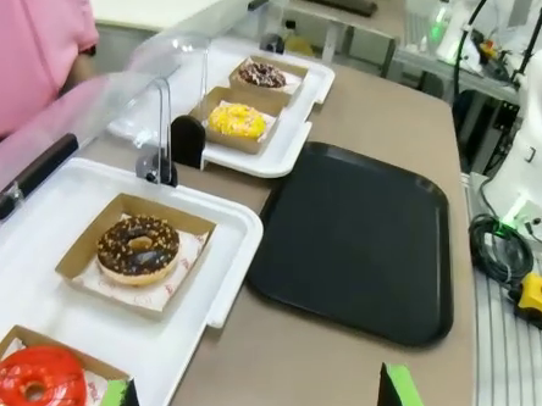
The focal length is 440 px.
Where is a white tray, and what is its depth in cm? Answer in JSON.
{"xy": [10, 287], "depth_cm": 45.8}
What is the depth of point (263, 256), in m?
0.537
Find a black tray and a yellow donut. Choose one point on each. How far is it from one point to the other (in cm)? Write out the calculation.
Black tray: at (352, 252), depth ≈ 56.1 cm
Yellow donut: at (241, 121), depth ≈ 68.2 cm
Difference across the image ≈ 25.2 cm
Depth difference = 68.2 − 56.1 = 12.1 cm
Distance = √(difference across the image² + depth difference²) = √(25.2² + 12.1²) = 28.0 cm
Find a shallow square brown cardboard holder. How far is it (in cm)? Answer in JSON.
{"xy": [81, 252], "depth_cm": 47.4}
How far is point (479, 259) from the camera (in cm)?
77.3
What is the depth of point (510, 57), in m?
1.903
